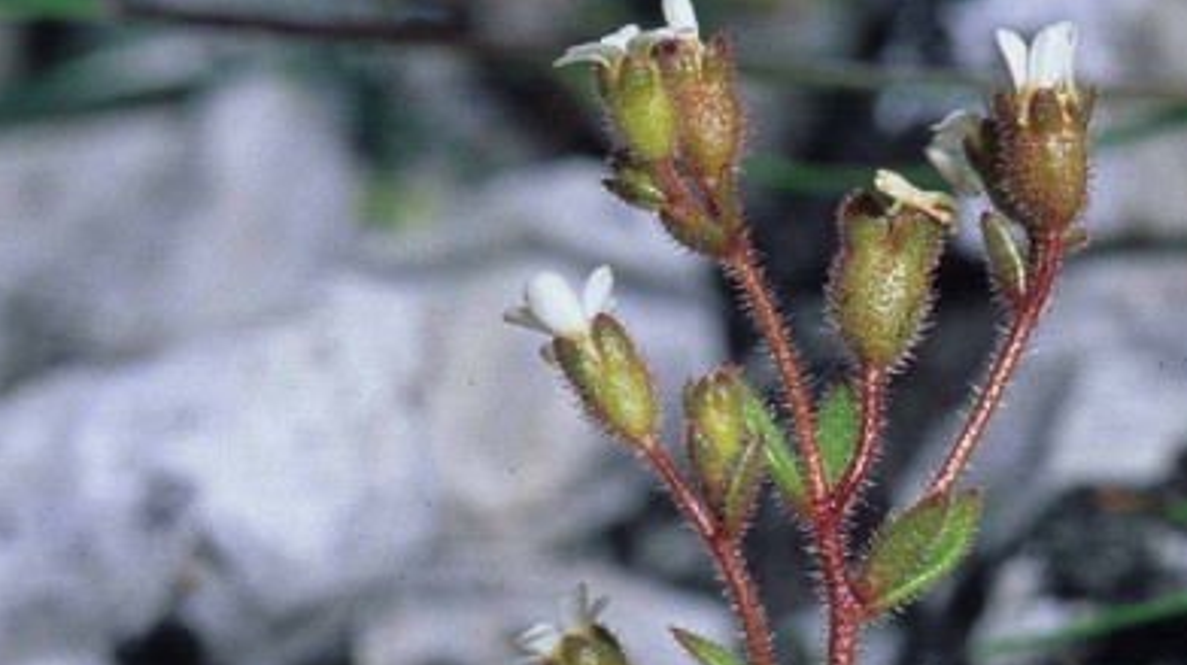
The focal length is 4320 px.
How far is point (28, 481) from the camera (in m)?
0.25
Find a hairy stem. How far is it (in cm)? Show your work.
Position in the image: (1003, 362)
Edge pixels: (939, 490), (1057, 241)
Apparent size = √((1057 − 939)² + (490 − 241)²) = 276 px
Physical size ≈ 1.1 cm
Distance = focal length × physical size ÷ apparent size = 4320 × 1.1 ÷ 276 = 17.2 cm
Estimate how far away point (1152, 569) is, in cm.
24.2
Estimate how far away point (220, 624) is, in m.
0.25
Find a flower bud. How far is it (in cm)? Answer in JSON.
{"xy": [1039, 132], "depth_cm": 16.7}
